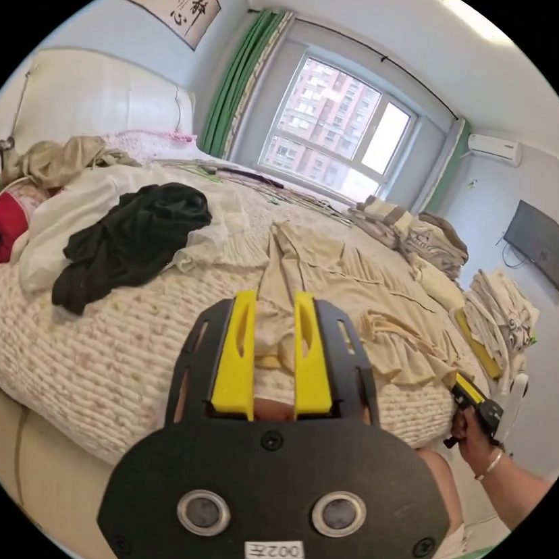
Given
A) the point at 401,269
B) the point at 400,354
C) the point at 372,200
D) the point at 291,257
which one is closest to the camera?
the point at 400,354

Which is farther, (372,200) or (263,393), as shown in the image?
(372,200)

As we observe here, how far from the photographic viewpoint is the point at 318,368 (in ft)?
0.235

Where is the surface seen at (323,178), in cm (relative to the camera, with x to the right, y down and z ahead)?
(58.2, -135.9, 235.0)

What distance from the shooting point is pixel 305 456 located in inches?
1.50

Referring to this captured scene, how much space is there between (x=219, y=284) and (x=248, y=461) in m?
0.221

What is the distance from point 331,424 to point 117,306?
21.0 centimetres

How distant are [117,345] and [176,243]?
0.419 feet

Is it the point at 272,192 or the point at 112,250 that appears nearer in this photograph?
the point at 112,250

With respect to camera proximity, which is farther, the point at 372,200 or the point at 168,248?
the point at 372,200

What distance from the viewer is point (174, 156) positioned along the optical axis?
876mm

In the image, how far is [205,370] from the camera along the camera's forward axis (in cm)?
6.8

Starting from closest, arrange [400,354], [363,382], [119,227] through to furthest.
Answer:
[363,382]
[119,227]
[400,354]

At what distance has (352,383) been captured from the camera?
0.065 meters

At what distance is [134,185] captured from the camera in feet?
0.961

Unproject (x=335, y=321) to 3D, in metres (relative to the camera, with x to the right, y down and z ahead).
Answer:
(0.030, 0.021, 0.096)

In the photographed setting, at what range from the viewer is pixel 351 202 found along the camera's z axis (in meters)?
2.319

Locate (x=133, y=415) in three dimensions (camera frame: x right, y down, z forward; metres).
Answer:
(-0.122, 0.110, 0.104)

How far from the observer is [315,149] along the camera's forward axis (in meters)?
2.095

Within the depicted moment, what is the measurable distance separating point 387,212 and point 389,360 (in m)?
1.016

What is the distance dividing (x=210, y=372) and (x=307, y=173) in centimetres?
267.9

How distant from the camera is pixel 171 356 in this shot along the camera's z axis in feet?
0.482

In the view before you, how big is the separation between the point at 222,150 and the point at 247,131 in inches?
15.61
